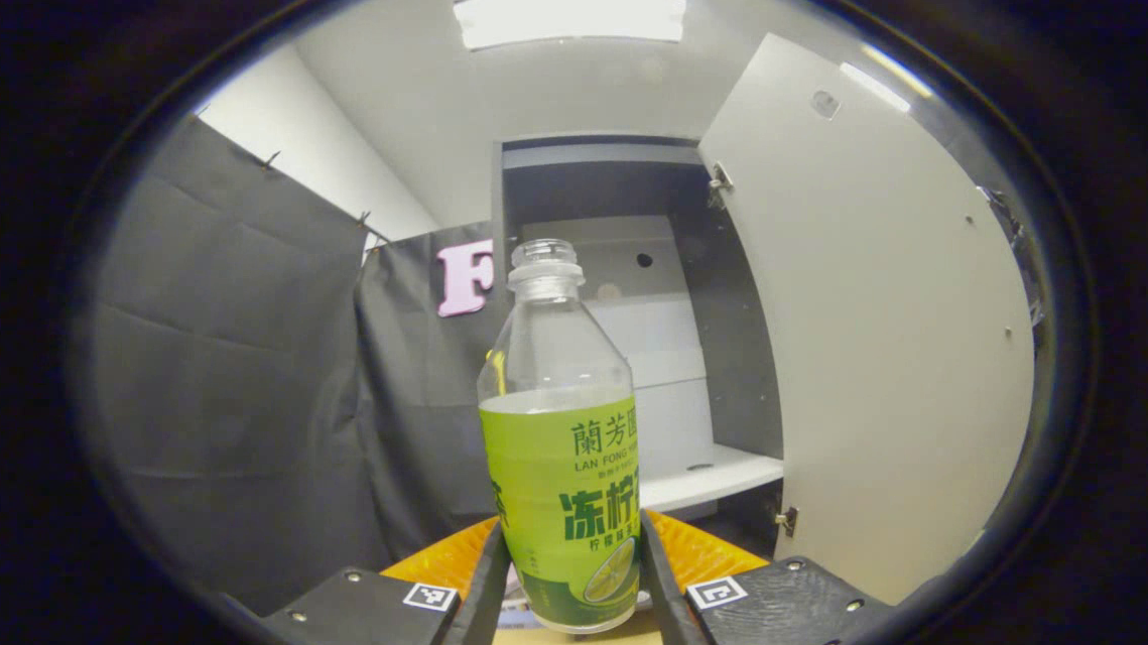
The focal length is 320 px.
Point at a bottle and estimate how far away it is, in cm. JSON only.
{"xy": [553, 384], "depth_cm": 9.9}
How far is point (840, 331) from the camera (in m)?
0.244
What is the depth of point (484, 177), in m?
2.170
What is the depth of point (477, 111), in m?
1.480
